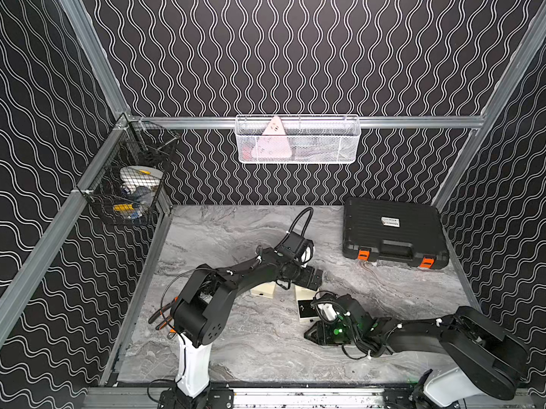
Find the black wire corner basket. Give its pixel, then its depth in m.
(125, 185), 0.845 m
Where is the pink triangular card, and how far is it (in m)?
(275, 143), 0.878 m
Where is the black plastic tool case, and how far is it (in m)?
(373, 230), 1.065 m
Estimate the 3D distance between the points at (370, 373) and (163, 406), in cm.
57.5
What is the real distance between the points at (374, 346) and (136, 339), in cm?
70.3
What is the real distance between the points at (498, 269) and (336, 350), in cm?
57.3
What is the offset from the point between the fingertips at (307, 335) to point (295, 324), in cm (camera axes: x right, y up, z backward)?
-3.6, 2.3, -3.4
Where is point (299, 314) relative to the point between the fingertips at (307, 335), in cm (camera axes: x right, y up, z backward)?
-2.3, 5.7, -2.9
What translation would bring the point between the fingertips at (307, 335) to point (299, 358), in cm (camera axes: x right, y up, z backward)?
-2.6, -5.8, 2.7
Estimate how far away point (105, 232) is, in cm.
85.4
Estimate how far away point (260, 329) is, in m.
0.898
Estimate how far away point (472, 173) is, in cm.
103.5
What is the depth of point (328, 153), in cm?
90.9
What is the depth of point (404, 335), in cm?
58.1
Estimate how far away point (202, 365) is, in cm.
60.6
